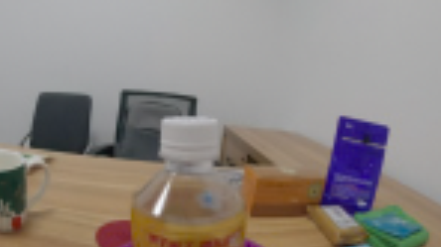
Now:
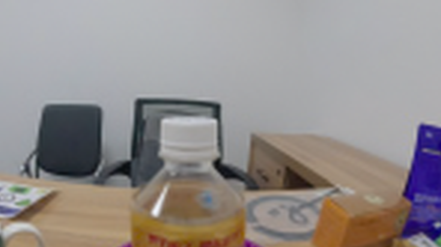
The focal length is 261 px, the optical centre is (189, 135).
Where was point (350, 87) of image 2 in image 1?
[317, 88]
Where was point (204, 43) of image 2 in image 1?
[187, 42]
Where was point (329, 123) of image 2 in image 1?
[298, 120]
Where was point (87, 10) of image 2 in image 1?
[83, 7]
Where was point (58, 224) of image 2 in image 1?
[54, 177]
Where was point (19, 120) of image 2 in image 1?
[15, 105]
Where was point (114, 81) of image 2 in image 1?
[104, 73]
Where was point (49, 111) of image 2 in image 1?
[43, 98]
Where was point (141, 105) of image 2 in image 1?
[126, 96]
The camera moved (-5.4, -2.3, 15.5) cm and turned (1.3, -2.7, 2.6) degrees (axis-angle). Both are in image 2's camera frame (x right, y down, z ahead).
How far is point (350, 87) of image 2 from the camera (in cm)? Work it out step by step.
Match in image 1: (317, 88)
Lens distortion: too large to triangulate
Estimated depth ≈ 111.2 cm
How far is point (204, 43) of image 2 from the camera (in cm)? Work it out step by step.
Match in image 1: (187, 42)
Lens distortion: too large to triangulate
Estimated depth ≈ 151.6 cm
